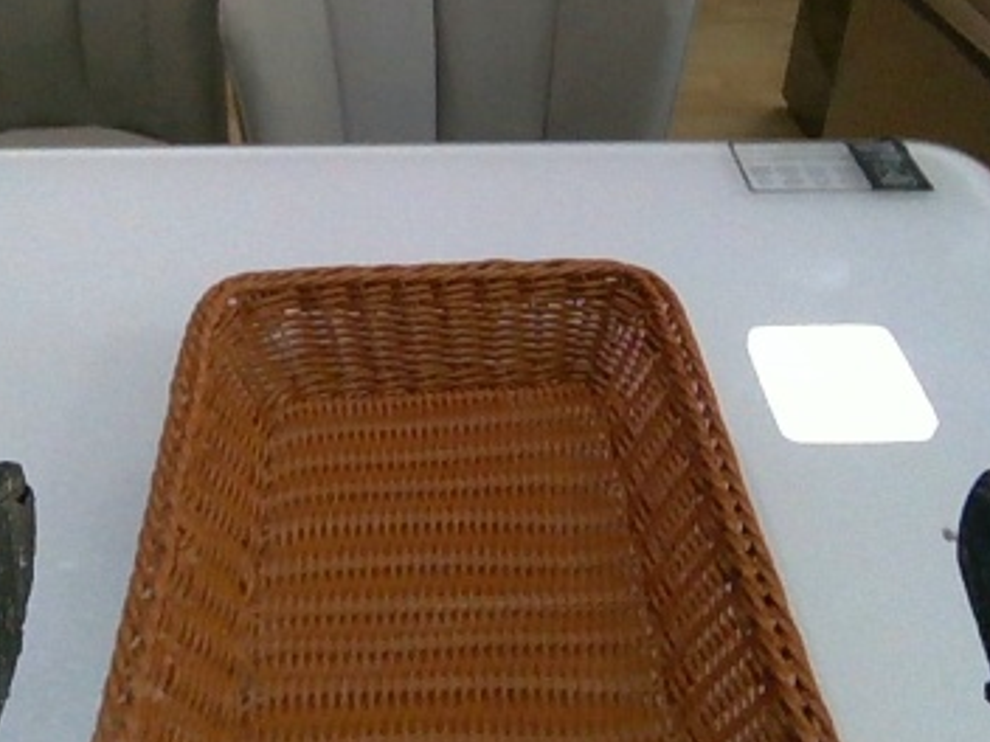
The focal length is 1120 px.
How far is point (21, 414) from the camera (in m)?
0.596
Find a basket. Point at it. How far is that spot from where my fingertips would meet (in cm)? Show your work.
Where the fingertips would meet: pixel (493, 500), depth ≈ 10.0 cm
Basket: pixel (457, 642), depth ≈ 46.1 cm
Forward = object depth − fingertip depth = 46.1 − 10.0 = 36.1 cm
Right of the fingertips ≈ 1.3 cm
Down from the fingertips ≈ 14.0 cm
Total distance = √(forward² + right² + down²) = √(36.1² + 1.3² + 14.0²) = 38.7 cm
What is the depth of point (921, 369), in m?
0.638
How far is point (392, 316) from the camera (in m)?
0.577
